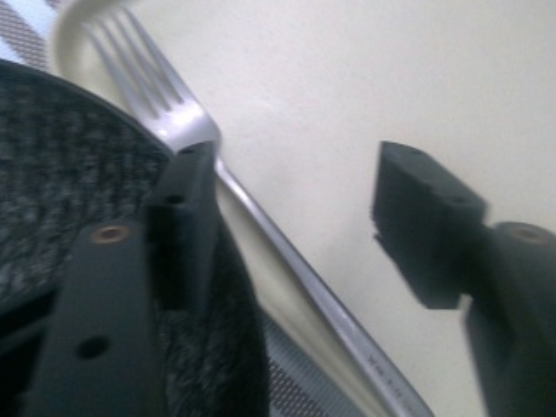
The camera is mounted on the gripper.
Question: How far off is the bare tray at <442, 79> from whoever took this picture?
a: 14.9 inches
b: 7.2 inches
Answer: b

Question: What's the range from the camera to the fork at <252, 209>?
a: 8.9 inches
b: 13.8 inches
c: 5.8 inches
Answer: c

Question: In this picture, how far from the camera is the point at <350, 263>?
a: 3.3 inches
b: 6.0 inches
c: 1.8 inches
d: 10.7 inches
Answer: b

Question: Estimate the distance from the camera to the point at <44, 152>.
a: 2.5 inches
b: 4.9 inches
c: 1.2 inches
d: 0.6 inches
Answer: b

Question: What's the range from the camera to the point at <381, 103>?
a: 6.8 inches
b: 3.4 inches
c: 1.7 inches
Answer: a

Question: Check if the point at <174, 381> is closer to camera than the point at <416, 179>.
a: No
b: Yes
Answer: a

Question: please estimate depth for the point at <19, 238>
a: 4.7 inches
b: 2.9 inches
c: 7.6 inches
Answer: a

